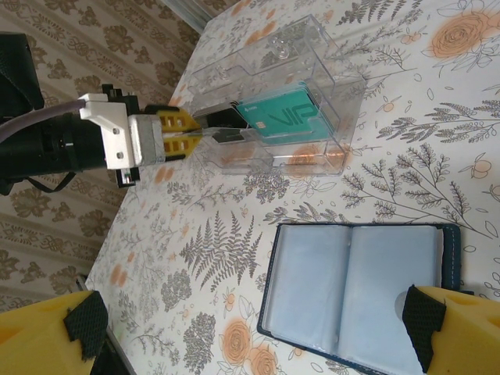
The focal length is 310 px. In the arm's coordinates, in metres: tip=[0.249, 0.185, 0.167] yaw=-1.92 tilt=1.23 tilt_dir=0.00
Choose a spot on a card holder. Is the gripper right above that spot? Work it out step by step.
Card holder: pixel (336, 349)
Spot straight below the gripper: (432, 353)
Error right in the image: about -0.062 m
Error up in the image: about 0.008 m
Image right, in the arm's axes = (cos(yaw), sin(yaw)) = (cos(-1.92), sin(-1.92)) = (-0.342, -0.940)
Image up, in the arm's axes = (-sin(yaw), cos(yaw)) = (0.940, -0.342)
Move = error right * image right + error up * image up = -0.062 * (-0.342, -0.940) + 0.008 * (0.940, -0.342) = (0.029, 0.056) m
Goal = tip + move = (0.249, 0.185) + (0.029, 0.056) = (0.278, 0.241) m
Length of the move = sqrt(0.029^2 + 0.056^2) = 0.063 m
Lined up (within 0.02 m)? 0.063 >= 0.02, so no
